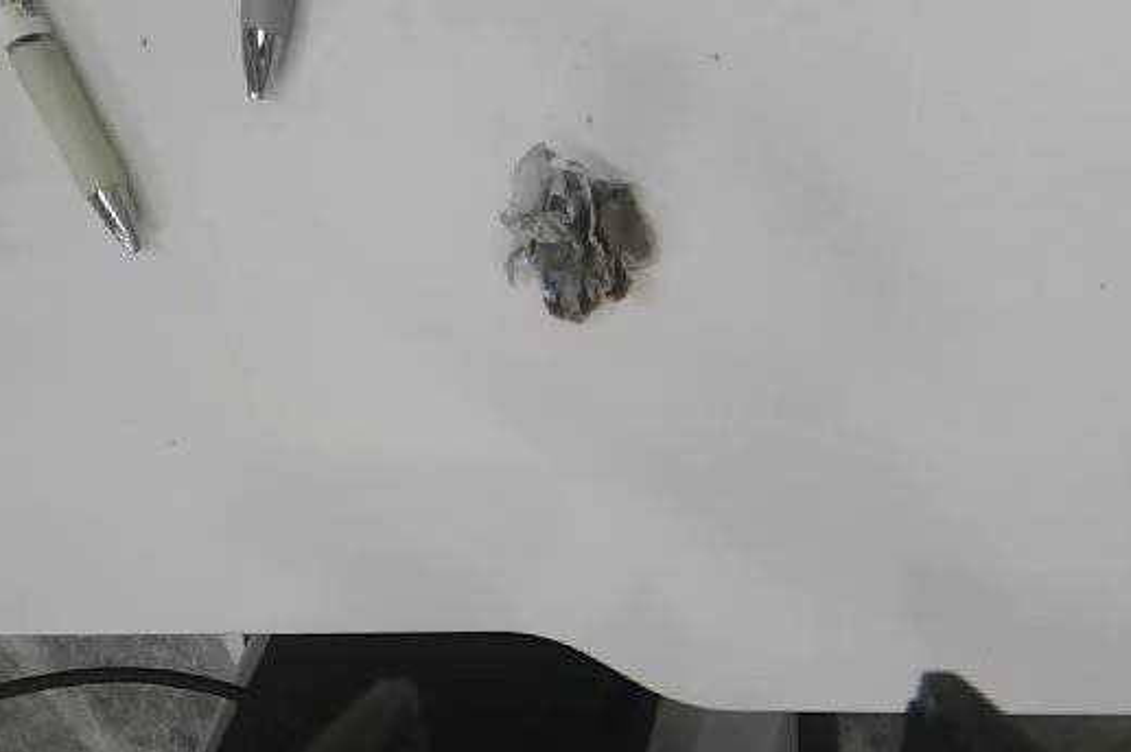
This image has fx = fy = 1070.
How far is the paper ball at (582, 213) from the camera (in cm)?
26.5
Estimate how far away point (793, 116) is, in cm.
25.7
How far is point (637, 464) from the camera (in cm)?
28.6
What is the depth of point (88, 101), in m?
0.28
